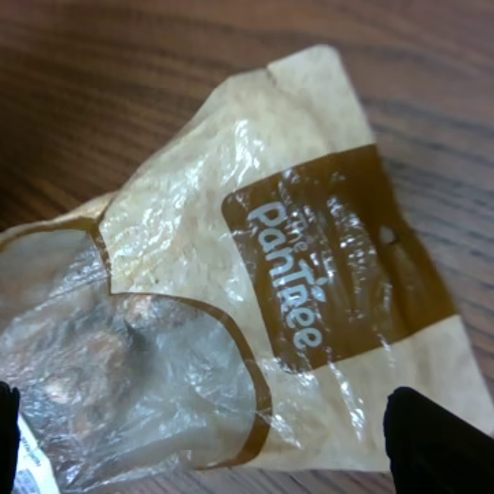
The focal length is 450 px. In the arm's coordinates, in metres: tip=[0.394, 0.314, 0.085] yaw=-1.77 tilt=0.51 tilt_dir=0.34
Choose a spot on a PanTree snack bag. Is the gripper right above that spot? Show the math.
PanTree snack bag: pixel (206, 317)
Going straight down, the gripper lands at: (265, 342)
Offset right in the picture ≈ -0.022 m
Offset up in the picture ≈ 0.008 m
Picture right, in the arm's axes = (cos(yaw), sin(yaw)) = (cos(-1.77), sin(-1.77)) = (-0.198, -0.980)
Picture up, in the arm's axes = (-sin(yaw), cos(yaw)) = (0.980, -0.198)
Move = offset right × picture right + offset up × picture up = -0.022 × (-0.198, -0.980) + 0.008 × (0.980, -0.198) = (0.012, 0.020) m
Goal = tip + move = (0.394, 0.314) + (0.012, 0.020) = (0.406, 0.334) m
Distance to move = √(0.012² + 0.020²) = 0.023 m
Lined up (within 0.02 m)? 0.023 ≥ 0.02, so no
